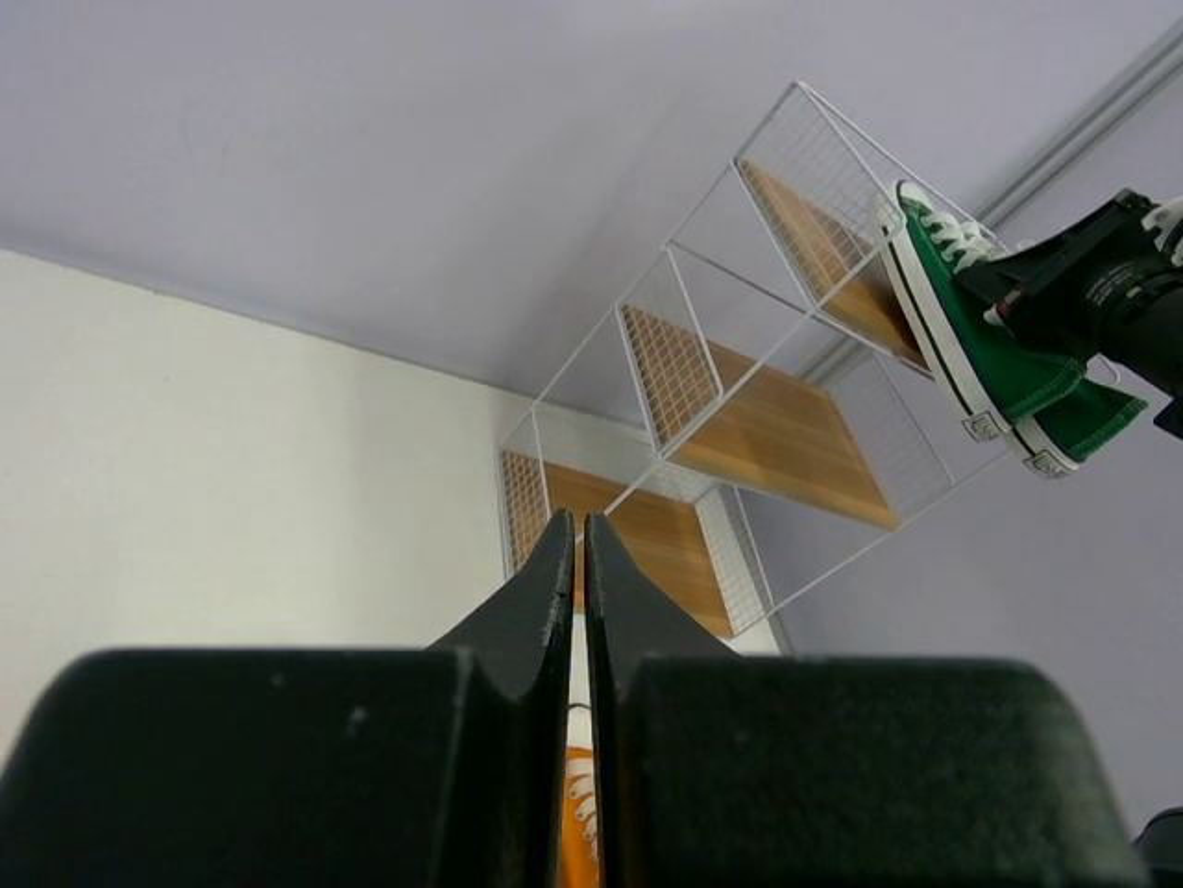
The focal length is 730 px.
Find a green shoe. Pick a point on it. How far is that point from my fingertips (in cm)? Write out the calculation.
Where the fingertips would meet: pixel (577, 537), depth ≈ 14.9 cm
Green shoe: pixel (995, 380), depth ≈ 46.2 cm
Forward = object depth − fingertip depth = 46.2 − 14.9 = 31.3 cm
Right of the fingertips ≈ 26.1 cm
Down from the fingertips ≈ -6.2 cm
Distance = √(forward² + right² + down²) = √(31.3² + 26.1² + (-6.2)²) = 41.2 cm
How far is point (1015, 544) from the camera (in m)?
0.804
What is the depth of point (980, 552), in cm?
83.3
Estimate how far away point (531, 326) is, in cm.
85.5
